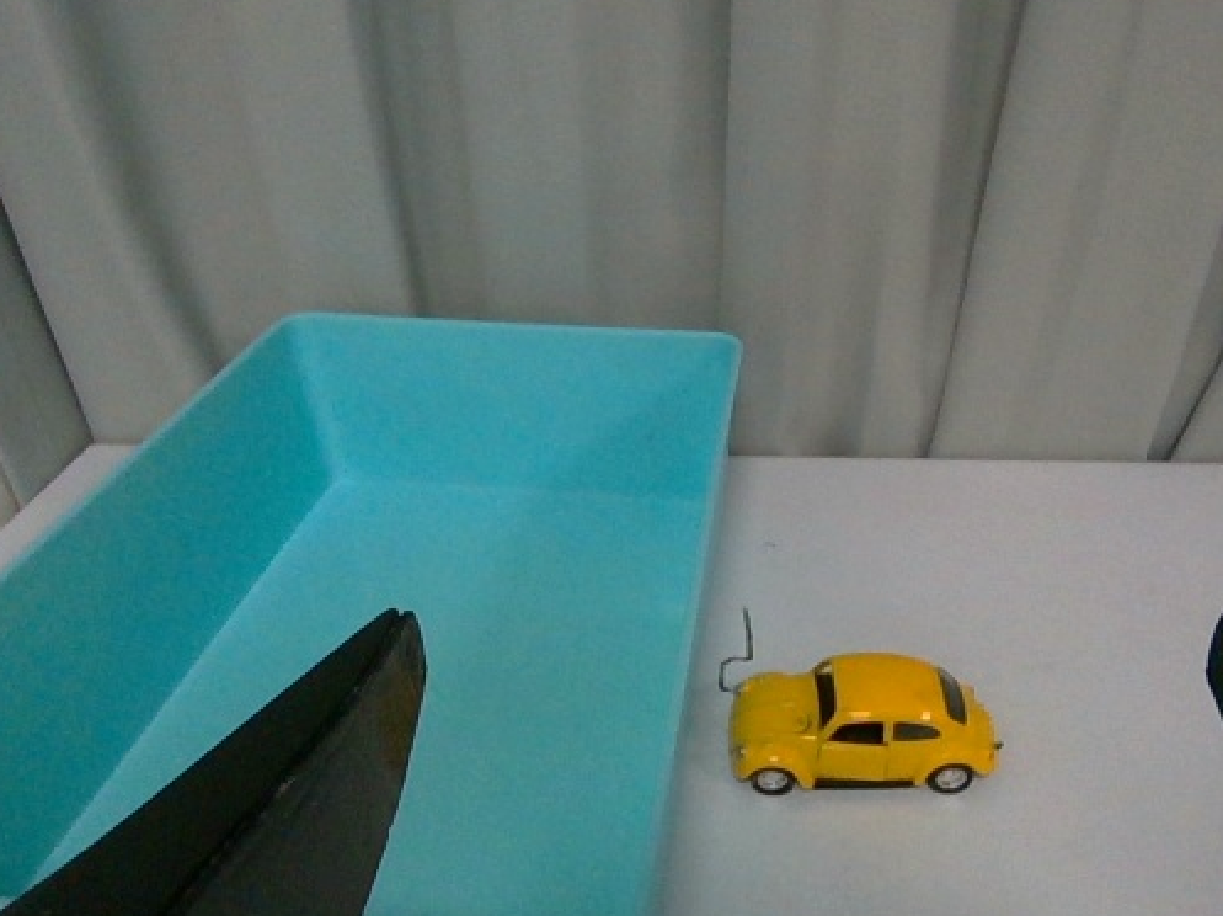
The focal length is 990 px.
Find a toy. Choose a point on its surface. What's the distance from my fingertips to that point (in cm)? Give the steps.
Where the fingertips would meet: pixel (799, 618), depth ~ 10.2 cm
Toy: pixel (864, 717), depth ~ 37.0 cm
Ahead = object depth - fingertip depth = 37.0 - 10.2 = 26.8 cm
Right of the fingertips ~ 4.8 cm
Down from the fingertips ~ 9.4 cm
Straight-line distance = sqrt(ahead**2 + right**2 + down**2) = sqrt(26.8**2 + 4.8**2 + 9.4**2) = 28.8 cm
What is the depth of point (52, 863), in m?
0.35
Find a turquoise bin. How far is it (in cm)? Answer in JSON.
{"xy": [508, 483], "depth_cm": 54.8}
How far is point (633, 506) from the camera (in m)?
0.54
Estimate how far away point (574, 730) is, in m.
0.41
